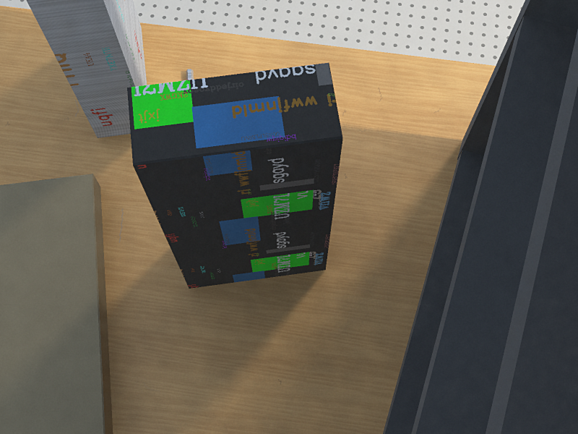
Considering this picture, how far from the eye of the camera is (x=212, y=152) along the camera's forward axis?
1.081 feet

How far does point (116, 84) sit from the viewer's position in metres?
0.486

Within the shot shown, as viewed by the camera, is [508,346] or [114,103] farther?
[114,103]

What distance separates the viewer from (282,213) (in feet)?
1.327

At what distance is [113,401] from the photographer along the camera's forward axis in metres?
0.481

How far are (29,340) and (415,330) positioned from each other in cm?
23.5

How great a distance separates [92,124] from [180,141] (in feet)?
0.705

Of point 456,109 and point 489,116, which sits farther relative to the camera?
point 456,109

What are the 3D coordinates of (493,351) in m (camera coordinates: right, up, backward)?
(0.085, -0.056, -0.324)

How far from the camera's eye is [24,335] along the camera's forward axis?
18.59 inches

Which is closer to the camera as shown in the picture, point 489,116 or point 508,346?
point 508,346

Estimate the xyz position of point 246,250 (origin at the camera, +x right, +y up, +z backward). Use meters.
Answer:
(-0.025, -0.019, -0.451)

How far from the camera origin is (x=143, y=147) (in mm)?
330

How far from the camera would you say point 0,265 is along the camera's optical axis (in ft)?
1.603

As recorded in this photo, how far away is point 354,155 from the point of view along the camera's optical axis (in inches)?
21.25

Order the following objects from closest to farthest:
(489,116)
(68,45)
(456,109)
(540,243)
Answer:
(540,243) → (68,45) → (489,116) → (456,109)

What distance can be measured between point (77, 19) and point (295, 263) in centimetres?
19.2

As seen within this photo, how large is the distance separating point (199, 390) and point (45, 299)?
11.1cm

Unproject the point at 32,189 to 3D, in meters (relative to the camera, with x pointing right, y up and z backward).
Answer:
(-0.167, 0.018, -0.507)

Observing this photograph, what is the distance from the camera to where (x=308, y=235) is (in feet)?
1.449

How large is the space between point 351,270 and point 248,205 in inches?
5.62

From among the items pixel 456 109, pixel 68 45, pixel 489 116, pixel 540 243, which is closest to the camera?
pixel 540 243

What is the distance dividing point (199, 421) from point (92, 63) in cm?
22.5
